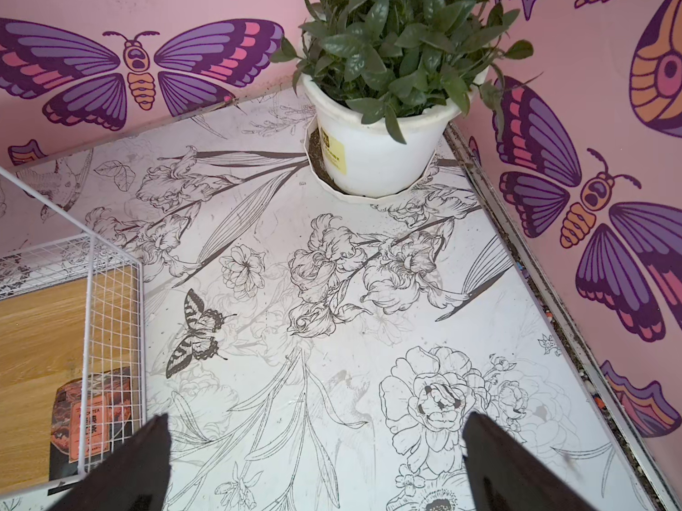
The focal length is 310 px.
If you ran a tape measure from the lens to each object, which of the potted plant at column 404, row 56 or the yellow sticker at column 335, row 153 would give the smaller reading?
The potted plant
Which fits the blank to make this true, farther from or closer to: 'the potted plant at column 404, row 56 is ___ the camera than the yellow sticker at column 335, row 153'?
Closer to
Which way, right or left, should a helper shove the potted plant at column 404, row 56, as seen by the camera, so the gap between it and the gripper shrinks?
Left
